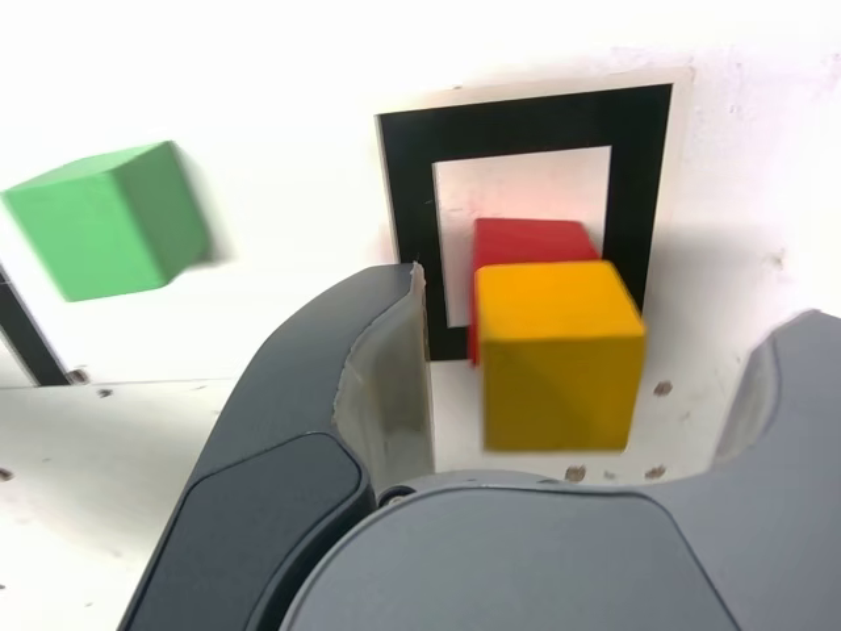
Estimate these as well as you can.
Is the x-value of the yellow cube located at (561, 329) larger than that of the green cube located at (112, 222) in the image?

yes

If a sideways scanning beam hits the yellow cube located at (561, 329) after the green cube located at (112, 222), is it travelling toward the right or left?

right

